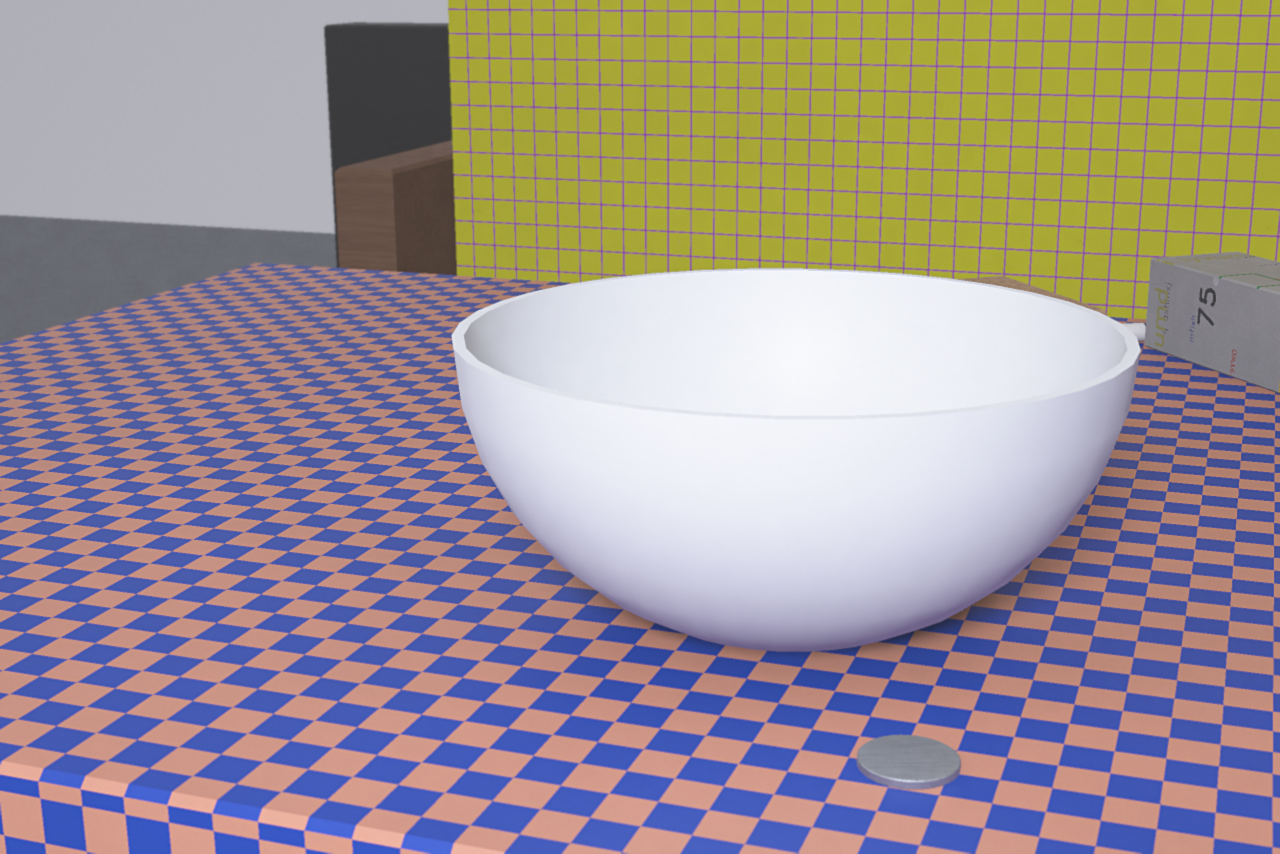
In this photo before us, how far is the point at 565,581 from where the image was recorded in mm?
466

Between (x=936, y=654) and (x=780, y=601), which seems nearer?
(x=780, y=601)

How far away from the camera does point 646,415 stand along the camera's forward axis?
0.362m

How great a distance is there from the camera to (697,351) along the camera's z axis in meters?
0.514

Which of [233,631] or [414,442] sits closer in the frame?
[233,631]

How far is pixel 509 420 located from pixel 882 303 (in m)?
0.160

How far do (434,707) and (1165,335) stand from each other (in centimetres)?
43.4

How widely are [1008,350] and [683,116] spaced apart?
0.666m

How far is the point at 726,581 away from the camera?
1.243 ft

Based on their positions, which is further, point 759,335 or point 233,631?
point 759,335

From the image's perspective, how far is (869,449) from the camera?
14.03 inches

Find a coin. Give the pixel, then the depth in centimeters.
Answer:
(908, 762), 35.8 centimeters

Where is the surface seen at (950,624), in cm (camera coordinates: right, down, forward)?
(7.9, 5.0, 43.5)

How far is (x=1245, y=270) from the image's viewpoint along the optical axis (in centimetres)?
69.2

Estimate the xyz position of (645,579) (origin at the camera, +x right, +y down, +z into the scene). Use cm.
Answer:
(0.1, 3.5, 39.0)

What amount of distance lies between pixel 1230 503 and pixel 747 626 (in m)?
0.207

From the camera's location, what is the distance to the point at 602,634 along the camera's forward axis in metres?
0.430

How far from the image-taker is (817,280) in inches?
20.22
